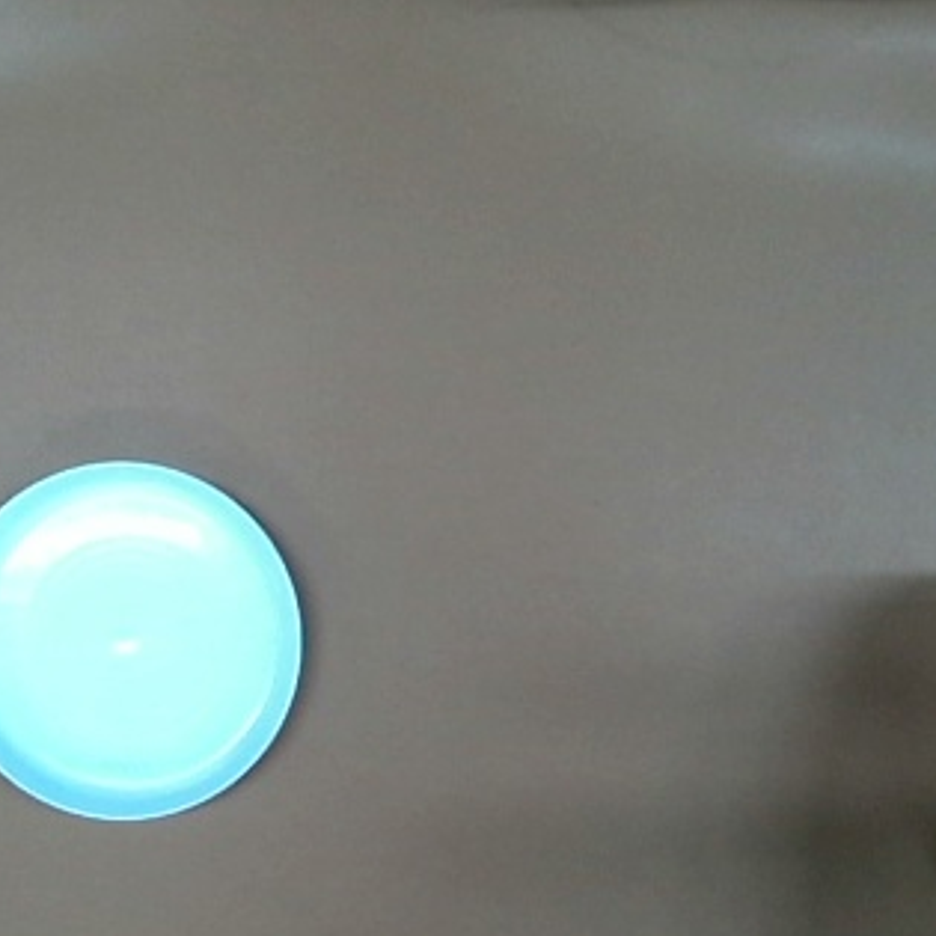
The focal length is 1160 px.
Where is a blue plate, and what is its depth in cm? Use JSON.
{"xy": [126, 610], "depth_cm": 60.9}
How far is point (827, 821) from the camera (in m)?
0.62
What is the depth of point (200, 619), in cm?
60.9
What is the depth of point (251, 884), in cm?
61.9
